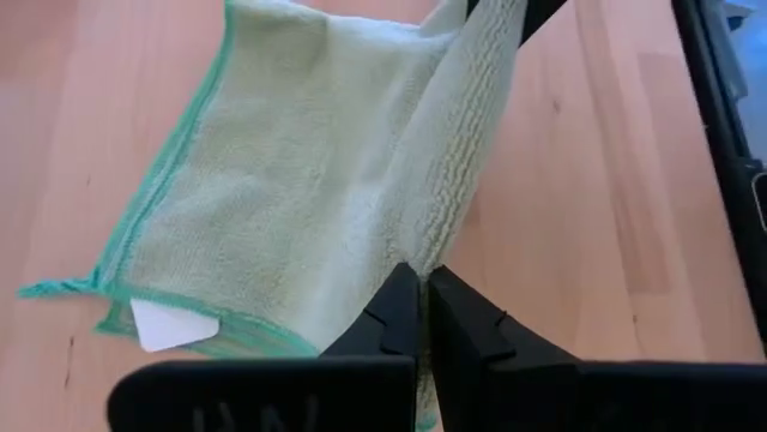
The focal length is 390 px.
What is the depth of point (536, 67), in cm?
27.2
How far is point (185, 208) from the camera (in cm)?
20.4
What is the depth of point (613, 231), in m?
0.249
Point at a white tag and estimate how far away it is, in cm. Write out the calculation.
Position in the image: (171, 328)
Opposite edges: (167, 348), (176, 307)
Apparent span = √((176 - 167)² + (348 - 307)²) = 42 px
Actual span ≈ 1.9 cm
Distance from the camera = focal length · actual span / apparent span = 390 · 1.9 / 42 = 17.6 cm
